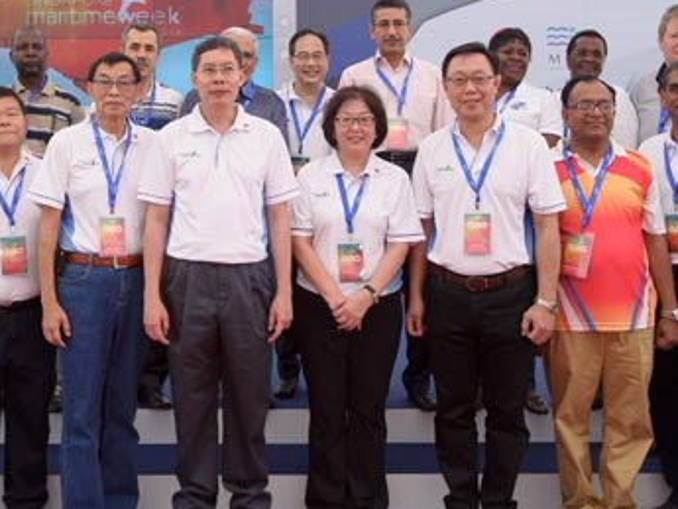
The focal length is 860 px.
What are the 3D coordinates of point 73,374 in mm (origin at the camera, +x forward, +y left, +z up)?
(2634, 827, -374)

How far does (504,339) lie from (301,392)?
1197mm

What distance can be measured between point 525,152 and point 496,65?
30 cm

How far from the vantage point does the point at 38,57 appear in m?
3.46

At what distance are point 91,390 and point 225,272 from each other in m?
0.57

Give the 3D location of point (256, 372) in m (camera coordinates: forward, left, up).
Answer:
(2.66, 0.26, -0.36)

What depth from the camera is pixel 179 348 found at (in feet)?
8.59

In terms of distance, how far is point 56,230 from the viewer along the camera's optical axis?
2.58 m

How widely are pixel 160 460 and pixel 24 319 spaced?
0.88m

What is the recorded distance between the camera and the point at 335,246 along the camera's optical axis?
2.71 metres

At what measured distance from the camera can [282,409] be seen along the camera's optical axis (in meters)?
3.41

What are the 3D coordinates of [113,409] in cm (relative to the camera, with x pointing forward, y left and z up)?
(272, 72, -50)

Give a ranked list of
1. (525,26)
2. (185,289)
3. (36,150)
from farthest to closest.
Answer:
1. (525,26)
2. (36,150)
3. (185,289)

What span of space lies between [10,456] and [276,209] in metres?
1.20

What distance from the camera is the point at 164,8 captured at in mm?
5212

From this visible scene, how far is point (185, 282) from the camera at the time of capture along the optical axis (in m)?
2.59

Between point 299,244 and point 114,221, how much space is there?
0.58 metres

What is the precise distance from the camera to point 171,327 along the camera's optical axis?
265cm

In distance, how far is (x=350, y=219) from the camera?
2.71m

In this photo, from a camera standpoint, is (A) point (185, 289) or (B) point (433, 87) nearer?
(A) point (185, 289)

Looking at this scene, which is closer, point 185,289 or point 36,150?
point 185,289

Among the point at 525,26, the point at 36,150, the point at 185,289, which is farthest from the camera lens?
the point at 525,26
